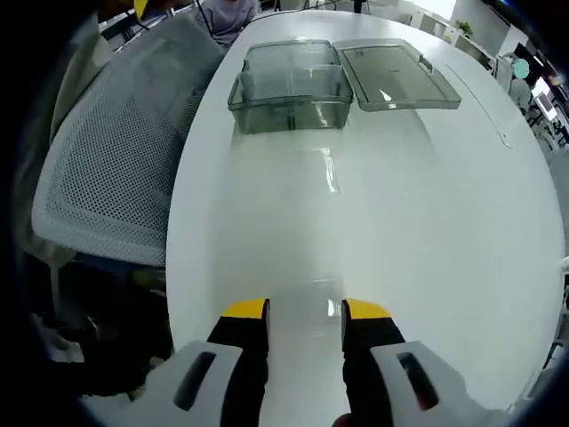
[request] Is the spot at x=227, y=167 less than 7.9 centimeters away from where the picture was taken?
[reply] No.
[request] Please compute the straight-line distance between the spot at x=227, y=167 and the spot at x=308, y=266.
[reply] Around 12.3 centimeters.
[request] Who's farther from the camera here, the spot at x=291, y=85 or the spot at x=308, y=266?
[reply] The spot at x=291, y=85 lies farther out.
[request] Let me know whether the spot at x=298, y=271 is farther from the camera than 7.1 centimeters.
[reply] Yes.
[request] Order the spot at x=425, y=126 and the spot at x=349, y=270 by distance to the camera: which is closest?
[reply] I'd say the spot at x=349, y=270.
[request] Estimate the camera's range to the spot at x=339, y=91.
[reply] Roughly 17.5 centimeters.
